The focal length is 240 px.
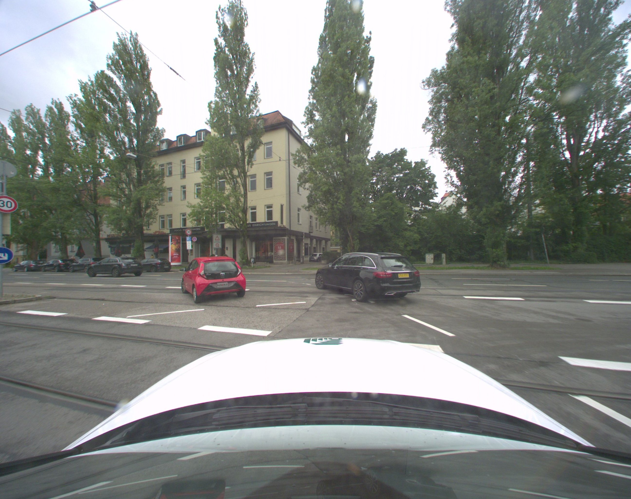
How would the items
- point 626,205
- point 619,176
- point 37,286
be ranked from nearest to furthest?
point 37,286, point 619,176, point 626,205

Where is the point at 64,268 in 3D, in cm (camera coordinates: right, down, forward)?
(-3002, 234, 2771)

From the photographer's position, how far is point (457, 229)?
23543 millimetres

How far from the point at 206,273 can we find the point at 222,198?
54.4 ft

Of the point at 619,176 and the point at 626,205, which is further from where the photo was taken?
the point at 626,205

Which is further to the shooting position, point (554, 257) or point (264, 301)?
point (554, 257)

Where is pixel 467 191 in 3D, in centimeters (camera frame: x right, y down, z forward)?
(1189, -452, 1906)

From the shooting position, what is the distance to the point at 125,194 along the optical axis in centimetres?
3048

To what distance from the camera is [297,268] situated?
23.8 m

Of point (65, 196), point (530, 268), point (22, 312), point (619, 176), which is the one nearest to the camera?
point (22, 312)

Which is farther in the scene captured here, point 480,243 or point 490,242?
point 480,243

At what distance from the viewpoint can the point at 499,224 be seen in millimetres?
17623

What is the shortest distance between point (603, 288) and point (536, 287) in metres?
1.91

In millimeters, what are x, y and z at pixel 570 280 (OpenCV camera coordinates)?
(11622, 1495, 10934)

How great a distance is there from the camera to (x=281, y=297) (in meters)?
8.17

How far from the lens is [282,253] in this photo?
1202 inches

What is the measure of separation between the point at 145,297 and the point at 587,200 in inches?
1264

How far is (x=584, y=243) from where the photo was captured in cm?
2096

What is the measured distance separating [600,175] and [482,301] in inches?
945

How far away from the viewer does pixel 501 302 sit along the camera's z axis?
6.63 meters

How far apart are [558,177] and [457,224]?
30.1 ft

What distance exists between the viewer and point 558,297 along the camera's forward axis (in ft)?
23.5

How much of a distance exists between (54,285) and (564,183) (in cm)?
3819
